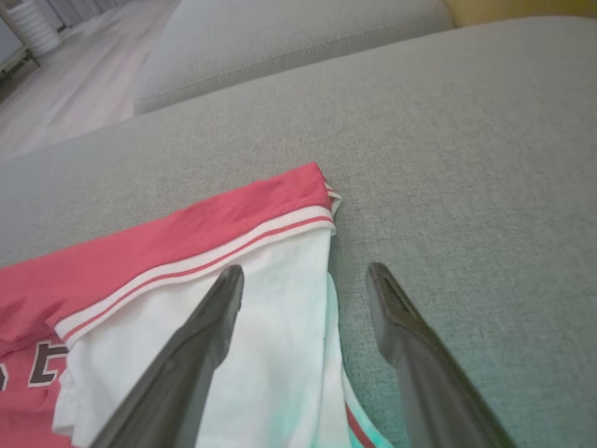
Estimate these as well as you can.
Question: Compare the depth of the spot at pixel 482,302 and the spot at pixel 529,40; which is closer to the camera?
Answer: The spot at pixel 482,302.

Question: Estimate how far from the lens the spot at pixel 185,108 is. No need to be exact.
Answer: 0.34 m.

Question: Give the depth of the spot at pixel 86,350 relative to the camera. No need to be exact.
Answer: 0.15 m.

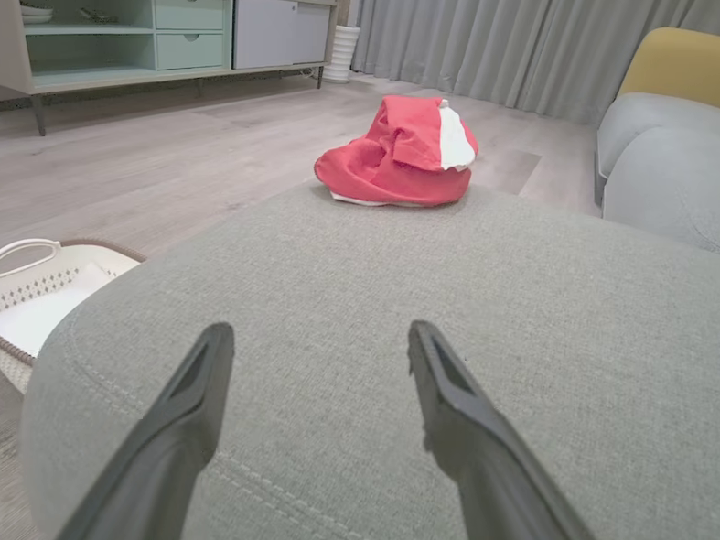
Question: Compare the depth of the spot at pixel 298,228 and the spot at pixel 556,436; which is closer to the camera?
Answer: The spot at pixel 556,436.

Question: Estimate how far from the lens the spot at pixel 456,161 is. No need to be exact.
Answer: 0.45 m.

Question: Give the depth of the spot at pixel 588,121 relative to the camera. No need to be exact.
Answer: 3.46 m.

